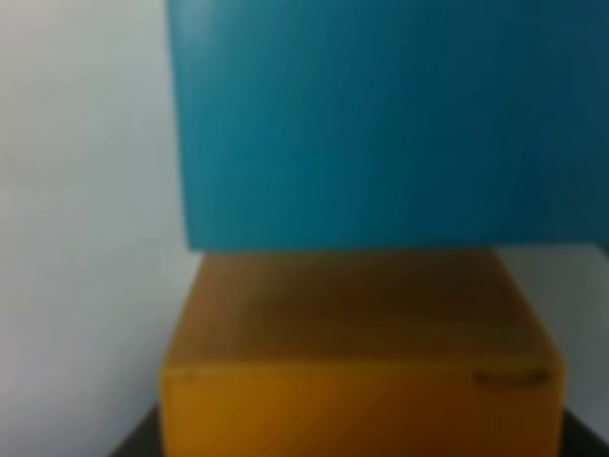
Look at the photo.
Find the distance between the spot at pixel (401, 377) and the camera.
3.2 in
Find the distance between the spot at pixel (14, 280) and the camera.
4.3 in
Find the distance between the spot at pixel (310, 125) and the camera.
2.8 in
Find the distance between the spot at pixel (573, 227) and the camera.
2.9 in
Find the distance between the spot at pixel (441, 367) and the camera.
3.2 in
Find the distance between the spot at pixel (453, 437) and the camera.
3.3 in
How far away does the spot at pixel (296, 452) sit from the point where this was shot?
3.3 in
